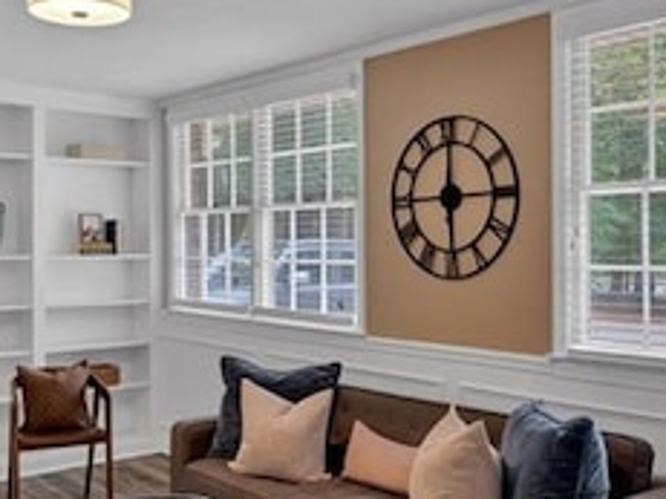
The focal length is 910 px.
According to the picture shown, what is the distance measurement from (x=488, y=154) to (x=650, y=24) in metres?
0.90

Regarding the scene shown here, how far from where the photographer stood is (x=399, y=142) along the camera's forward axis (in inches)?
180

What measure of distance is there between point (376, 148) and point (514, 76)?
0.94 metres

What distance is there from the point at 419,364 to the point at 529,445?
1349 mm

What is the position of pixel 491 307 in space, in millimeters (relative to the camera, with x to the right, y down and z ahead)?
(710, 262, 4116)

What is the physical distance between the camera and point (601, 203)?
373 centimetres

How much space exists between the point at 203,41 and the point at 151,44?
0.93ft

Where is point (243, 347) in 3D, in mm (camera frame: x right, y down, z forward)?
(-559, 615, 5666)

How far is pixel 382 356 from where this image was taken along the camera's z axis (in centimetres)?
467

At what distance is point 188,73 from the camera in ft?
18.1

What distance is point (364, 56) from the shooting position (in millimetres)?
4772

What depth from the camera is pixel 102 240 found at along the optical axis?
6.30m

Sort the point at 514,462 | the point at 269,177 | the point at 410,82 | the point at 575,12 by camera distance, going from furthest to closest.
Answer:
1. the point at 269,177
2. the point at 410,82
3. the point at 575,12
4. the point at 514,462

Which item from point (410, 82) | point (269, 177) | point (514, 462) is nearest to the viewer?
point (514, 462)

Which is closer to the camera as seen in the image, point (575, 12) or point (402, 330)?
point (575, 12)

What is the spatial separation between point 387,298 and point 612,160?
1.41 m

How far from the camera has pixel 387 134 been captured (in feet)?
15.2

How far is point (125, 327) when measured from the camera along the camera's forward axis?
260 inches

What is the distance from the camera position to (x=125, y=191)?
662 centimetres

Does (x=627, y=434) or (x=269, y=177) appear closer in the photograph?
(x=627, y=434)

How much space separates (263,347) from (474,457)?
8.22 ft

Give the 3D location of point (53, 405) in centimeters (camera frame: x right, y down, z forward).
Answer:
(-151, 85, 489)

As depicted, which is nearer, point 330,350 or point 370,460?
point 370,460
